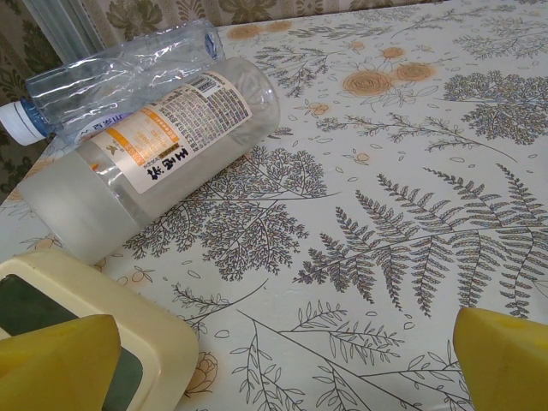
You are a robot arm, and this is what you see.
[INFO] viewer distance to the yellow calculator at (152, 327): 146 mm
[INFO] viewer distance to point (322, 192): 210 mm
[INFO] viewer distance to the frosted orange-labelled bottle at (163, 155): 181 mm
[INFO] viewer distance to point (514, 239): 171 mm
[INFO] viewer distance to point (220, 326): 163 mm
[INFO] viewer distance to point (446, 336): 146 mm
